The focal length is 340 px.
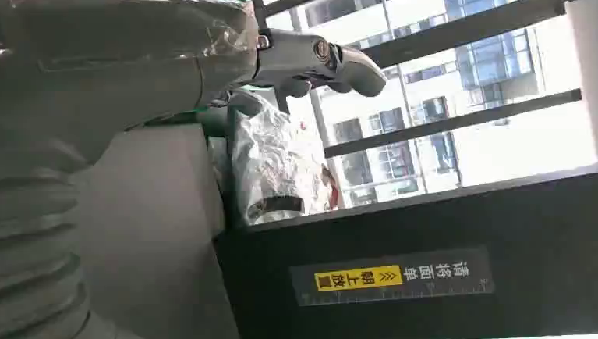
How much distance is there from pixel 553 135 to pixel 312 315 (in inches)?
79.41

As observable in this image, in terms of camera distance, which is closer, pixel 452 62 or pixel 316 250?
pixel 316 250

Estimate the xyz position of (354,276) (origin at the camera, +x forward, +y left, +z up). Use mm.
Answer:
(319, -53, -102)

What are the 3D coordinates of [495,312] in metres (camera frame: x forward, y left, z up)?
(0.281, -0.168, -0.123)

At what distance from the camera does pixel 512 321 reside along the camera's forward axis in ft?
0.909

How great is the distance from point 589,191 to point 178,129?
383mm

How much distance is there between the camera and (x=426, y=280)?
298 millimetres

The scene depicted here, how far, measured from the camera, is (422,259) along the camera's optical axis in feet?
0.978

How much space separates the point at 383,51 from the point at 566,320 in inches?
76.53

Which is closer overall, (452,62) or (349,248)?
(349,248)

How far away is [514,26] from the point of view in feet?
5.637

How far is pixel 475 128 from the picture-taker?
75.72 inches

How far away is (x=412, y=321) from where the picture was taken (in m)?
0.304

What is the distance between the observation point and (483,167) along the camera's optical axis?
194.5cm

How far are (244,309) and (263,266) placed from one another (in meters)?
0.056

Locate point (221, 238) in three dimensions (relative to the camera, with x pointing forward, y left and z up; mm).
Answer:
(368, 85, -76)

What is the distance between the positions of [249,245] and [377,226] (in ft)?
0.451

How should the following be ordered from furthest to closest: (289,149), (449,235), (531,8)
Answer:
(531,8) → (289,149) → (449,235)

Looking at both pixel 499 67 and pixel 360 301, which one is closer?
pixel 360 301

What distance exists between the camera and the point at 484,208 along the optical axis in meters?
0.280

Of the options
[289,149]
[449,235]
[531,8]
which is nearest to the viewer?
[449,235]

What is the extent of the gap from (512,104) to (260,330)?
195.8 centimetres

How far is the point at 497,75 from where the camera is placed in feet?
5.977
